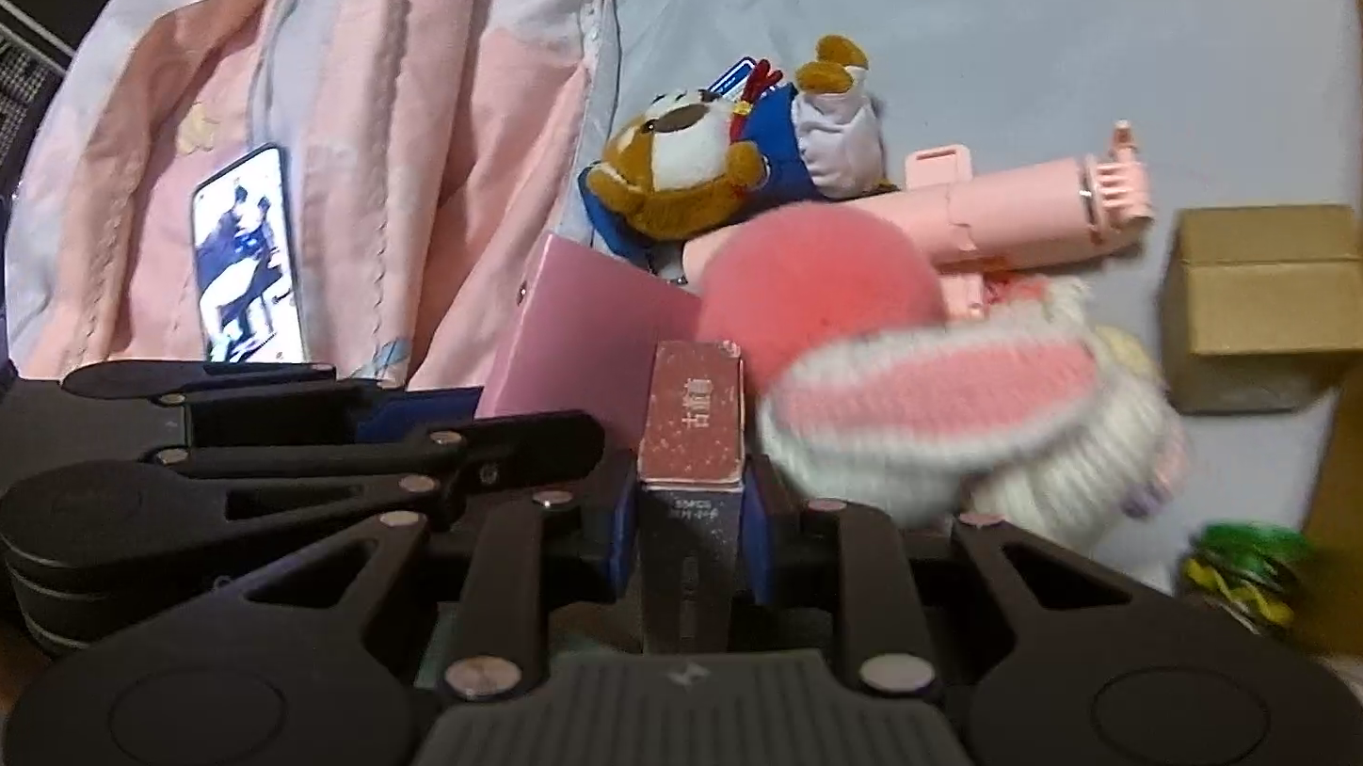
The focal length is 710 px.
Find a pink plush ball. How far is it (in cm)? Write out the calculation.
Position in the image: (810, 276)
Opposite edges: (698, 329), (913, 245)
Size in pixels = sqrt((913 - 698)**2 + (329 - 245)**2) = 231 px
Physical size ~ 6.7 cm
Depth = focal length * physical size / size in pixels = 710 * 6.7 / 231 = 20.6 cm
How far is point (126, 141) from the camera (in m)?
0.314
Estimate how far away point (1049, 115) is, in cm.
25.2
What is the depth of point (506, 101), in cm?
35.0
